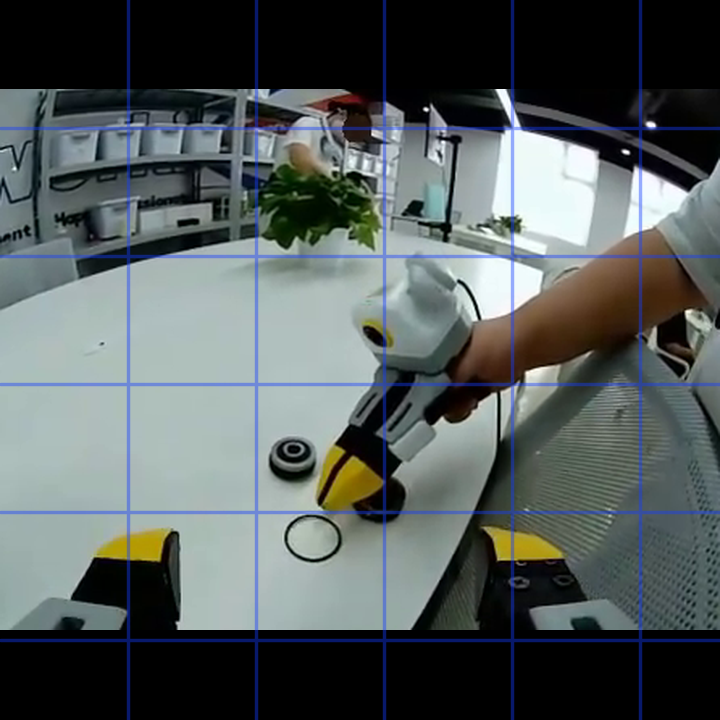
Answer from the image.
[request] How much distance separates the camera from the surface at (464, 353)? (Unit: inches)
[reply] 10.1 in
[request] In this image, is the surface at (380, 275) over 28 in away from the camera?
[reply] Yes
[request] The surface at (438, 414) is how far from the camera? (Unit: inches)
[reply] 9.6 in
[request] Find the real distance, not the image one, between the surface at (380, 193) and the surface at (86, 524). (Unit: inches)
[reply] 183.8 in
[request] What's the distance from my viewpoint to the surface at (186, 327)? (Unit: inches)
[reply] 21.4 in
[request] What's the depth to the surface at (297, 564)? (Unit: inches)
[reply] 8.5 in
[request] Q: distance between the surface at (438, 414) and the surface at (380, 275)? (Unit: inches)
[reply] 30.4 in
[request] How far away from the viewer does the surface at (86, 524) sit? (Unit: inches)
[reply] 7.6 in
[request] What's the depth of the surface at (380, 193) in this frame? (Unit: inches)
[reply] 165.0 in
